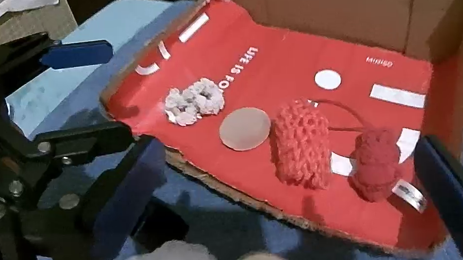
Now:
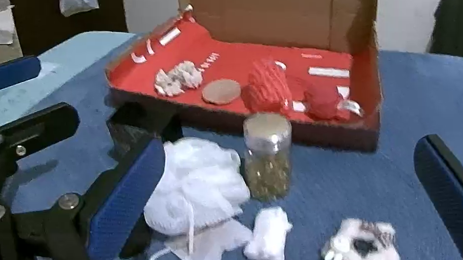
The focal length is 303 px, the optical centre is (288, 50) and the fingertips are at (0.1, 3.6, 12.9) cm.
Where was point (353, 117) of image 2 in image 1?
[409, 213]
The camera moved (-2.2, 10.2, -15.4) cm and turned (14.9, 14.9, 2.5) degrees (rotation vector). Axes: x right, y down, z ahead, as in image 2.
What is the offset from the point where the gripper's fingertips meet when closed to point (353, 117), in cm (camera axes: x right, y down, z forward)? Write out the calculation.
Match in image 1: (409, 213)
Lens distortion: too large to triangulate
Estimated depth ~ 35.9 cm
Right of the camera ~ 7.9 cm
Down from the camera ~ 8.1 cm
Offset = (right, down, depth) - fingertips = (7.9, 8.1, 35.9) - (0.1, 3.6, 12.9) = (7.8, 4.5, 23.0) cm
Between the fingers? no
